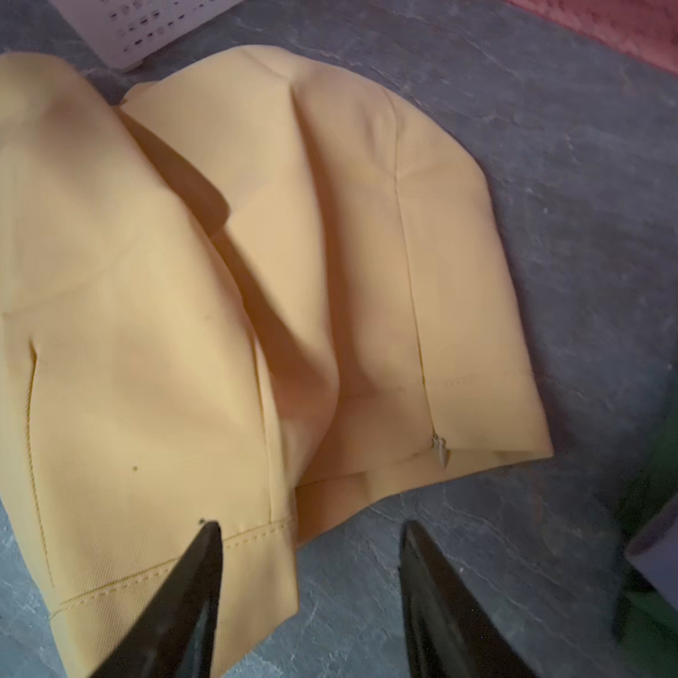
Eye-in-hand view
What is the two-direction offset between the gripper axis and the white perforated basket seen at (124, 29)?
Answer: left by 146 mm, up by 153 mm
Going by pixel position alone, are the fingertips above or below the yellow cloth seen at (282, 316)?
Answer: below
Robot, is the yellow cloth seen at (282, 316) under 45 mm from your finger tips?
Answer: no
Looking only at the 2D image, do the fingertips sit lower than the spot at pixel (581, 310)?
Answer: yes
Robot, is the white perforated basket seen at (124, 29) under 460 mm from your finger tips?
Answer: yes
